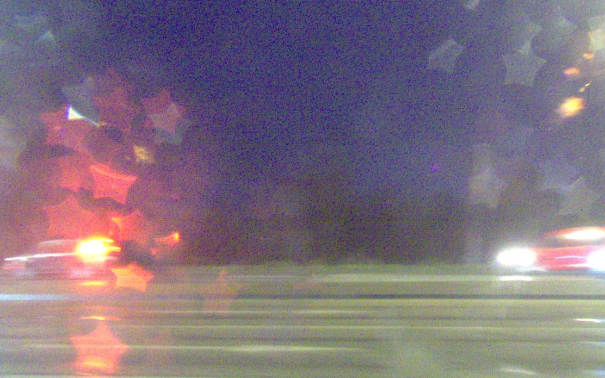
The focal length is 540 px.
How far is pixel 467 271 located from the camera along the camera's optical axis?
2601 cm

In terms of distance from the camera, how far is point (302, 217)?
120ft

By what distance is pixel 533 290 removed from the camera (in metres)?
11.1

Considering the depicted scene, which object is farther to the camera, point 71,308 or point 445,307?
point 71,308

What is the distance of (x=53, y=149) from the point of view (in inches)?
1583

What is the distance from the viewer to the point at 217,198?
7143 centimetres

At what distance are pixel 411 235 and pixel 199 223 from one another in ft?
150

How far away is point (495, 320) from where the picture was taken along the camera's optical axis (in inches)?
323

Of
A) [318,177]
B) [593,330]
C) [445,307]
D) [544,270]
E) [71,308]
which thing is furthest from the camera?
[318,177]

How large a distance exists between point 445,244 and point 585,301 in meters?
23.6

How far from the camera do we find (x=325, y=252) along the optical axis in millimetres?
35199

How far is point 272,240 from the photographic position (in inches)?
1399

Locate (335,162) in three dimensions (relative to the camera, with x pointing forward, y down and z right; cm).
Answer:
(3787, -177, 236)

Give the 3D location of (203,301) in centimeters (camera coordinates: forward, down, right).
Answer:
(1193, 242, -218)

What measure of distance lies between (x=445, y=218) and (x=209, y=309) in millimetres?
25386

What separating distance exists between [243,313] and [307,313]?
3.99 feet

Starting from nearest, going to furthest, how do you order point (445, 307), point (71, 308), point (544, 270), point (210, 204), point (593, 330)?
point (593, 330), point (445, 307), point (71, 308), point (544, 270), point (210, 204)

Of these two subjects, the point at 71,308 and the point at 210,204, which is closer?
the point at 71,308

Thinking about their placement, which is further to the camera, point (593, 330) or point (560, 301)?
point (560, 301)

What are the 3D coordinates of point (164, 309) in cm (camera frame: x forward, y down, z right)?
(1063, 230, -270)

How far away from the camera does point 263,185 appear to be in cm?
4373

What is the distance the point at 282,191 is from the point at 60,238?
17.0m

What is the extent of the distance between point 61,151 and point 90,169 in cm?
349
